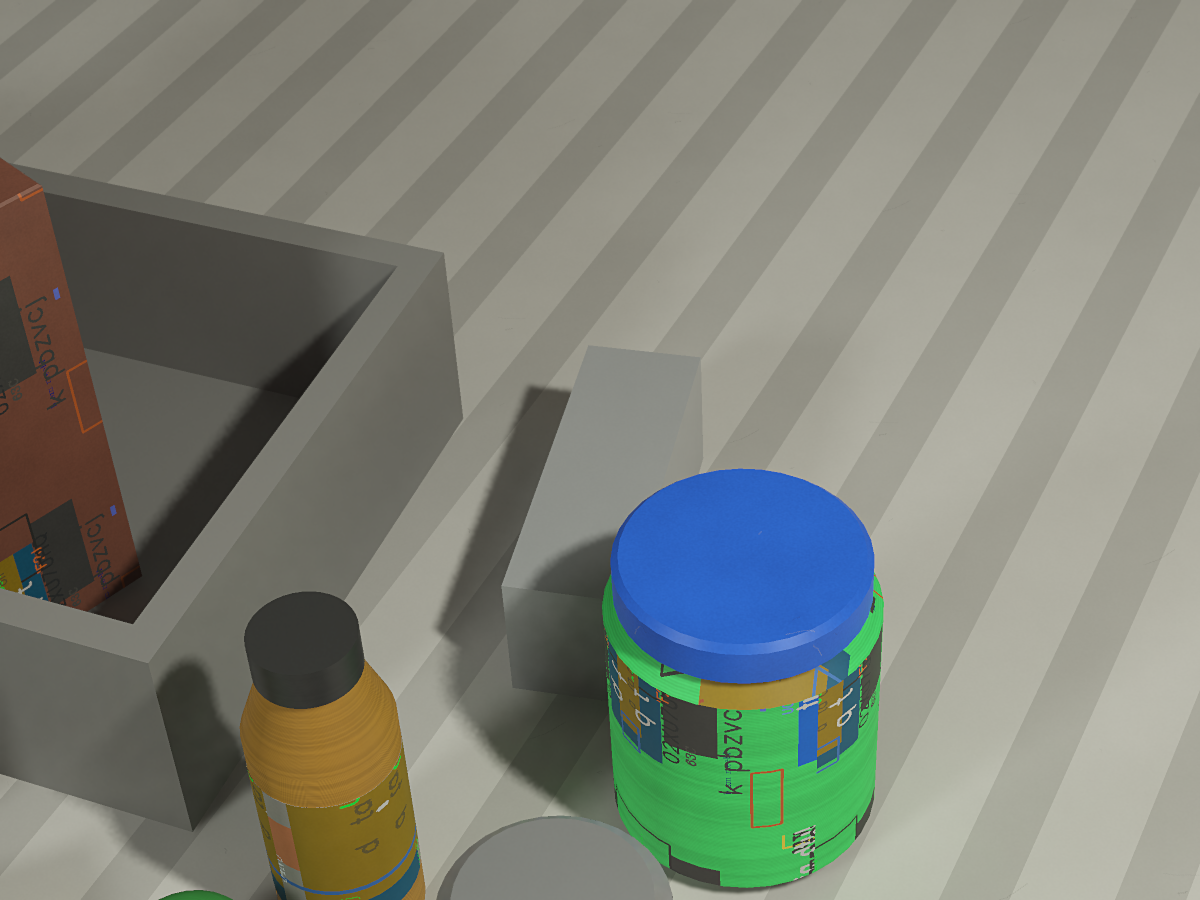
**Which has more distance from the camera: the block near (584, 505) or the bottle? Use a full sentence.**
Of the two, the bottle and the block near (584, 505), the farther is the block.

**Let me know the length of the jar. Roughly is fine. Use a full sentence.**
Tip to tip, the jar measures about 5 inches.

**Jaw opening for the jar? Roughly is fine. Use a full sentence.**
The width across the jar works out to 3 inches.

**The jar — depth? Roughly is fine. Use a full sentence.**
The picture puts the jar at a depth of 24 inches.

